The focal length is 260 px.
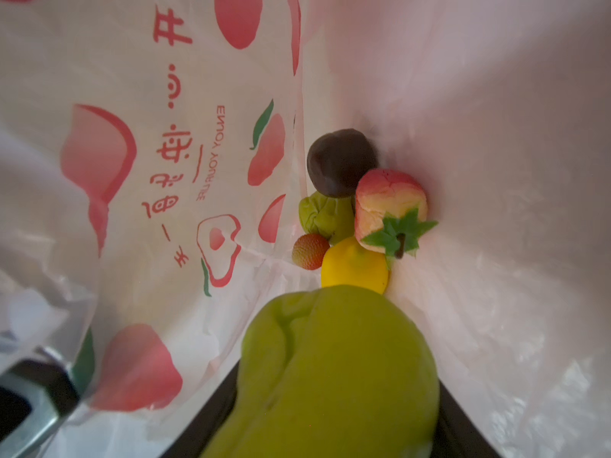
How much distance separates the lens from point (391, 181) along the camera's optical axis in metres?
0.160

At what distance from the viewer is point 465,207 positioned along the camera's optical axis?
13.2 cm

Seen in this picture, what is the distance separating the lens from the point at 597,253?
0.259 ft

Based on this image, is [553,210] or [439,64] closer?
[553,210]

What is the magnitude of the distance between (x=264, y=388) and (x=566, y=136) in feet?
0.410

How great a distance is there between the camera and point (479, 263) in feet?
0.420

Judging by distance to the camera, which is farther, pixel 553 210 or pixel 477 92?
pixel 477 92

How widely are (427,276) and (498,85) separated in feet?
0.380

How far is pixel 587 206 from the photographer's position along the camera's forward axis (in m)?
0.079

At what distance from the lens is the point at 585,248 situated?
3.22 inches

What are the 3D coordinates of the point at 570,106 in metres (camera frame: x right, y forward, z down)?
(0.092, 0.078, -0.040)

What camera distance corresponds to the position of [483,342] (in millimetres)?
133

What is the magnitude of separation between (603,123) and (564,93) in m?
0.016

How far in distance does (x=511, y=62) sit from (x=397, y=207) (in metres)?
0.079

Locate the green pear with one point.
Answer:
(334, 341)

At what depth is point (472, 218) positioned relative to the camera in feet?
0.421

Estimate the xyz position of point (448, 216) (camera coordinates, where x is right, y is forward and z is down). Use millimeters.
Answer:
(87, 145, -7)

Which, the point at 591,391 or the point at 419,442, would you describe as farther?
the point at 591,391

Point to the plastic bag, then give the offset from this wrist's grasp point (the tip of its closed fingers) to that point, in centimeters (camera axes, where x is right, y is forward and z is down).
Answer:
(512,158), offset (8.1, 0.7, -7.7)
